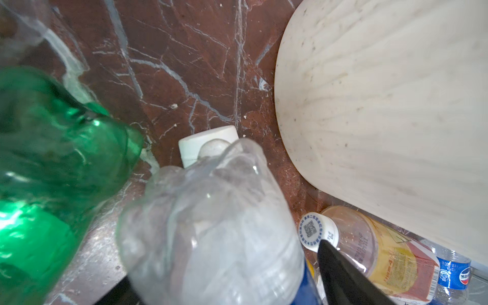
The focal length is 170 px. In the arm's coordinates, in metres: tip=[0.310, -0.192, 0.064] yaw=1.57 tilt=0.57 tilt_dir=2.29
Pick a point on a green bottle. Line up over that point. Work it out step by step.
Green bottle: pixel (70, 153)
Going straight down, the gripper lands at: (211, 209)
Gap right in the picture ≈ -0.069 m
Gap up in the picture ≈ 0.053 m
Picture right, in the arm's axes = (cos(yaw), sin(yaw)) = (cos(1.57), sin(1.57)) = (0.001, 1.000)
Picture up, in the arm's axes = (-sin(yaw), cos(yaw)) = (-1.000, 0.001)
Move = gap right · picture right + gap up · picture up = -0.069 · (0.001, 1.000) + 0.053 · (-1.000, 0.001) = (-0.053, -0.069) m
Target = tip + move = (0.310, -0.192) + (-0.053, -0.069) = (0.257, -0.261) m
Distance to move = √((-0.053)² + (-0.069)²) = 0.087 m
Already lined up (within 0.02 m)? 0.087 ≥ 0.02, so no
